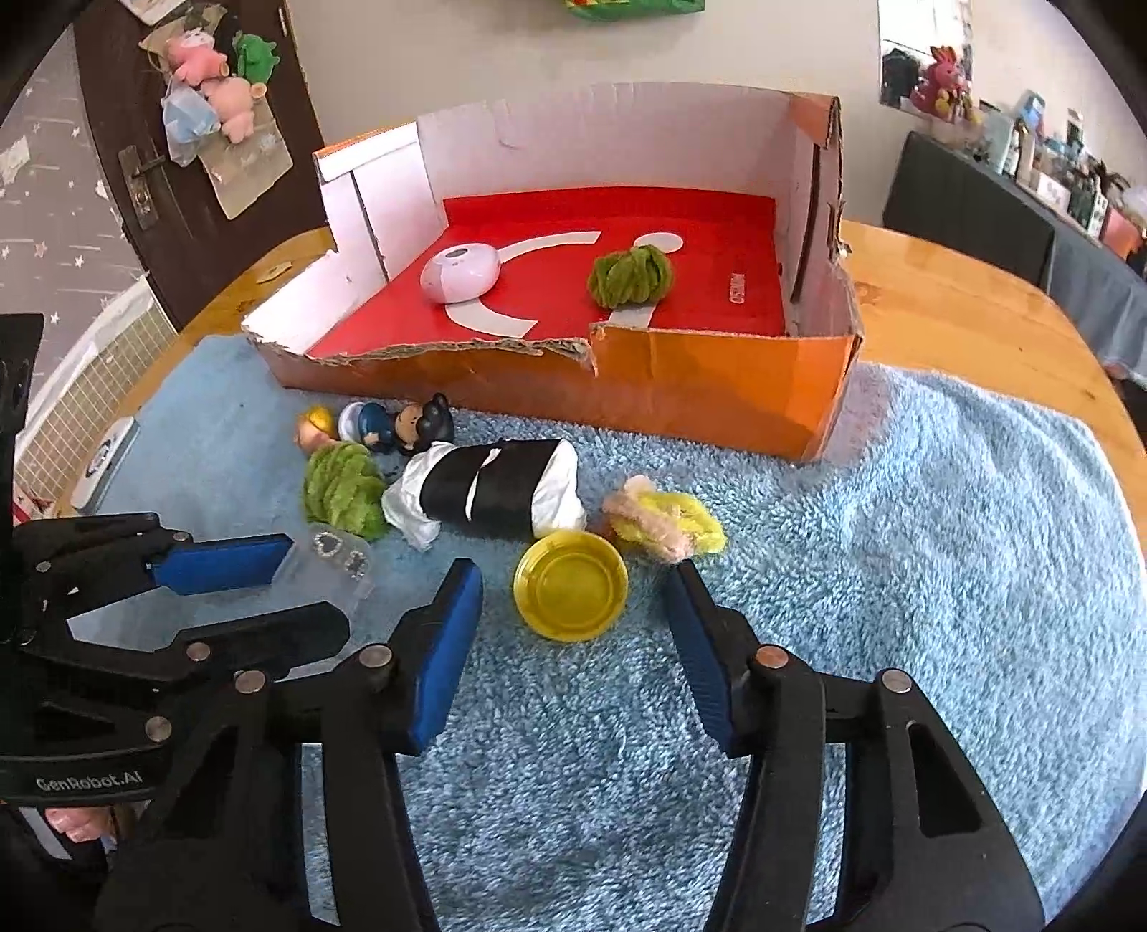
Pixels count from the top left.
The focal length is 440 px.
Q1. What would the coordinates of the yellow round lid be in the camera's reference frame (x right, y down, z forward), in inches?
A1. (0.0, 1.3, 4.6)

